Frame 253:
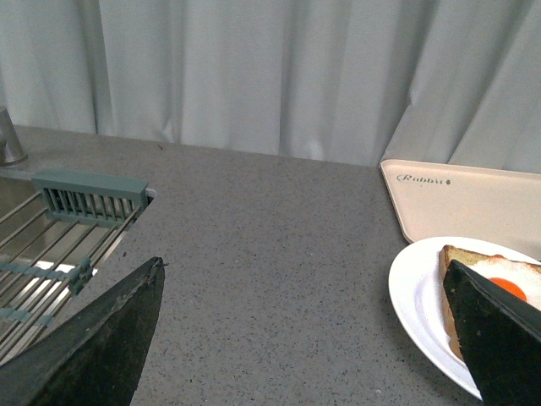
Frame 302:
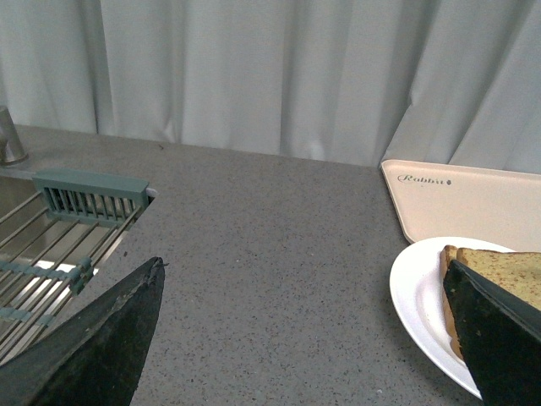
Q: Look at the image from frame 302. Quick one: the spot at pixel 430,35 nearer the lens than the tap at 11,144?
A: Yes.
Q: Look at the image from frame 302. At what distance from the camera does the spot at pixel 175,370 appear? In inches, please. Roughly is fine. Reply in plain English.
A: The estimated depth of the spot at pixel 175,370 from the camera is 12 inches.
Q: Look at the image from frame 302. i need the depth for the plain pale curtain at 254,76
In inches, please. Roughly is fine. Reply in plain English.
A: The plain pale curtain at 254,76 appears at a camera distance of 24 inches.
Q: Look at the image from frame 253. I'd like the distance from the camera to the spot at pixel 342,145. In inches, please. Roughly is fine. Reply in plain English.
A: From the lens, the spot at pixel 342,145 is about 26 inches away.
